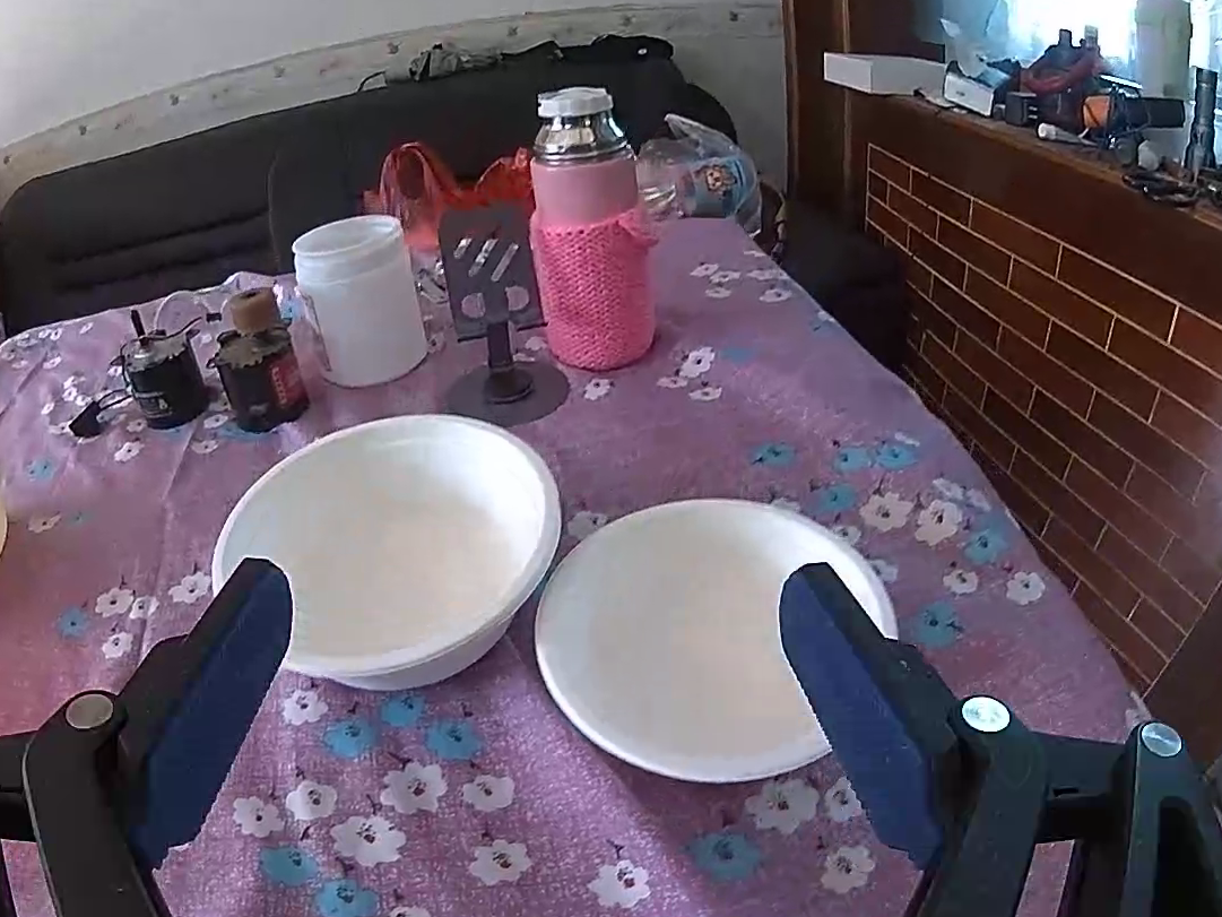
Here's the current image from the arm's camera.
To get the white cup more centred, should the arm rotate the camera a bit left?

yes

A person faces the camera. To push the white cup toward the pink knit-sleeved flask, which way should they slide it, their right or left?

left

